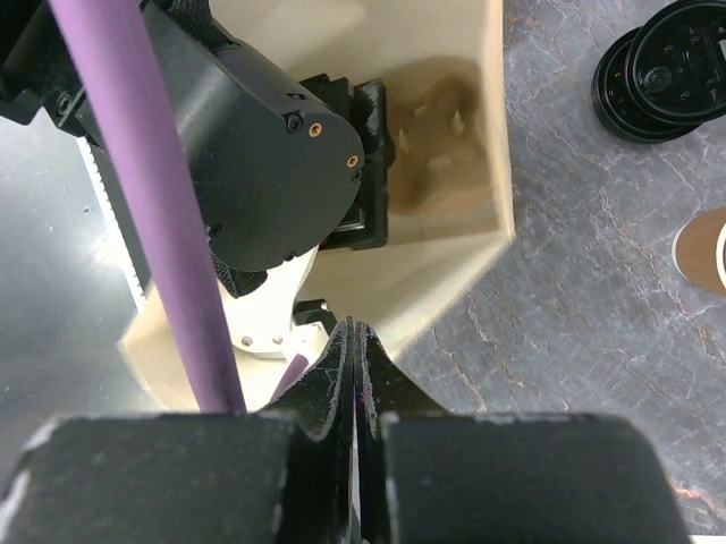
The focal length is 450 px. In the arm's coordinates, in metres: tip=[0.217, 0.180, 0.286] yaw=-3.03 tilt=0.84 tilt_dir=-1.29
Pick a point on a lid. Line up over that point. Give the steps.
Lid: pixel (676, 62)
Where the gripper would land: (410, 282)
Offset right in the picture ≈ 0.204 m
Offset up in the picture ≈ 0.172 m
Picture right, in the arm's axes = (cos(yaw), sin(yaw)) = (cos(-3.03), sin(-3.03)) = (-0.994, -0.111)
Picture up, in the arm's axes = (-sin(yaw), cos(yaw)) = (0.111, -0.994)
Move = offset right × picture right + offset up × picture up = 0.204 × (-0.994, -0.111) + 0.172 × (0.111, -0.994) = (-0.184, -0.194) m
New position = tip + move = (0.217, 0.180) + (-0.184, -0.194) = (0.033, -0.014) m
Distance to move = √((-0.184)² + (-0.194)²) = 0.267 m
Lined up to begin with (within 0.02 m)? 0.267 ≥ 0.02, so no
